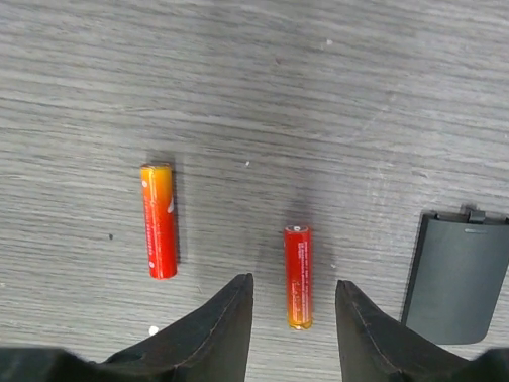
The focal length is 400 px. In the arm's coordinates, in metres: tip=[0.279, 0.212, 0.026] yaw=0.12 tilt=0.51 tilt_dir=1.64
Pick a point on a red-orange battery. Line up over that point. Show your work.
Red-orange battery: at (156, 174)
Where the gripper would land: (293, 284)
Gap right in the image ≈ -0.046 m
Gap up in the image ≈ 0.043 m
Image right, in the arm's axes = (cos(yaw), sin(yaw)) = (cos(0.12), sin(0.12)) = (0.993, 0.120)
Image up, in the arm's axes = (-sin(yaw), cos(yaw)) = (-0.120, 0.993)
Move = gap right × image right + gap up × image up = -0.046 × (0.993, 0.120) + 0.043 × (-0.120, 0.993) = (-0.051, 0.037) m
New position = tip + move = (0.279, 0.212) + (-0.051, 0.037) = (0.228, 0.249) m
Distance to move = √((-0.051)² + 0.037²) = 0.063 m
Lined up before the move (within 0.02 m)? 0.063 ≥ 0.02, so no
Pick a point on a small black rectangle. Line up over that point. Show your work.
Small black rectangle: at (464, 252)
Where the gripper would land: (293, 284)
Gap right in the image ≈ 0.068 m
Gap up in the image ≈ 0.010 m
Image right, in the arm's axes = (cos(yaw), sin(yaw)) = (cos(0.12), sin(0.12)) = (0.993, 0.120)
Image up, in the arm's axes = (-sin(yaw), cos(yaw)) = (-0.120, 0.993)
Move = gap right × image right + gap up × image up = 0.068 × (0.993, 0.120) + 0.010 × (-0.120, 0.993) = (0.066, 0.018) m
New position = tip + move = (0.279, 0.212) + (0.066, 0.018) = (0.345, 0.230) m
Distance to move = √(0.066² + 0.018²) = 0.068 m
Lined up before the move (within 0.02 m)? 0.068 ≥ 0.02, so no
